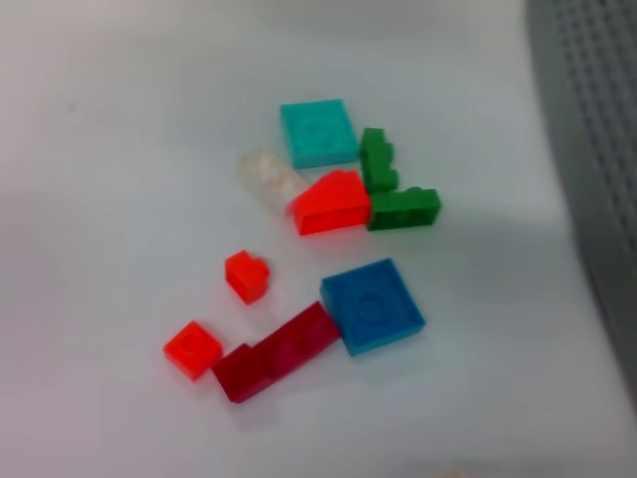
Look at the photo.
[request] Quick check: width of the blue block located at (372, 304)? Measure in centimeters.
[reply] 3.3 centimeters
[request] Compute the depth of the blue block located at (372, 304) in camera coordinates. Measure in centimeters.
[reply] 23.9 centimeters
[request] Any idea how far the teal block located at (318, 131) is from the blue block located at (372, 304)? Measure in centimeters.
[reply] 9.0 centimeters
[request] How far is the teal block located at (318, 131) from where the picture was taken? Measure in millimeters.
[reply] 281 millimeters
